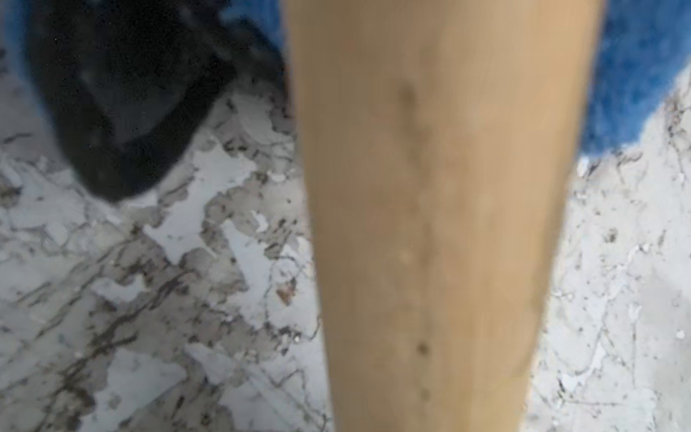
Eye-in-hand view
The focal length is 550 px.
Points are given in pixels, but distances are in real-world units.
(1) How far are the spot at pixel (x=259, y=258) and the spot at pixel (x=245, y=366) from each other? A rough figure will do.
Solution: Roughly 2 centimetres.
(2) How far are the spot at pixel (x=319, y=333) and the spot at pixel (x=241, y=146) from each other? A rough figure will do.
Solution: Roughly 4 centimetres.
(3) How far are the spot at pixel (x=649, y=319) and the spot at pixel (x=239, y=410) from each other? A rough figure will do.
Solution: Roughly 13 centimetres.
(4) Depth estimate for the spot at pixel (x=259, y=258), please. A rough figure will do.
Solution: Roughly 12 centimetres.
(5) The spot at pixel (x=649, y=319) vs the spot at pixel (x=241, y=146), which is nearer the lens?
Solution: The spot at pixel (x=241, y=146).
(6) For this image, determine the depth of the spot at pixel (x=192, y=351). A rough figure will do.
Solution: Roughly 12 centimetres.
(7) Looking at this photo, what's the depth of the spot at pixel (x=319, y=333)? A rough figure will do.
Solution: Roughly 13 centimetres.
